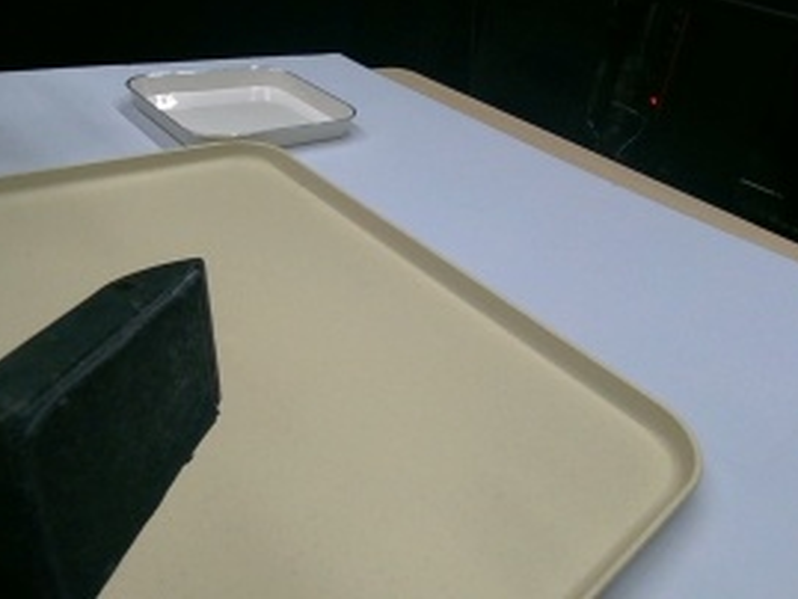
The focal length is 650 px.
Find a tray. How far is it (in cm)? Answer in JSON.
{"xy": [229, 102], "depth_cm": 57.8}
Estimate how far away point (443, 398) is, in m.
0.29
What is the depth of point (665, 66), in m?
1.92
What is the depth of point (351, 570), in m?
0.21
